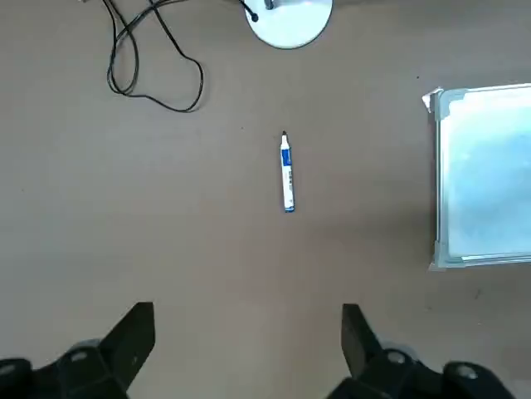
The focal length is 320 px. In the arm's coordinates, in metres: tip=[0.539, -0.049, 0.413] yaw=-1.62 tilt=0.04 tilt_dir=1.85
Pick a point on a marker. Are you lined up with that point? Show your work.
Marker: at (288, 174)
Spot straight below the gripper: (274, 200)
Offset right in the picture ~ 0.023 m
Offset up in the picture ~ 0.045 m
Picture right, in the arm's axes = (cos(yaw), sin(yaw)) = (cos(-1.62), sin(-1.62)) = (-0.049, -0.999)
Picture up, in the arm's axes = (-sin(yaw), cos(yaw)) = (0.999, -0.049)
Move = offset right * picture right + offset up * picture up = 0.023 * (-0.049, -0.999) + 0.045 * (0.999, -0.049) = (0.044, -0.025) m
Goal = tip + move = (0.539, -0.049) + (0.044, -0.025) = (0.583, -0.074) m
Length of the move = sqrt(0.044**2 + (-0.025)**2) = 0.051 m
Lined up (within 0.02 m)? 0.051 >= 0.02, so no
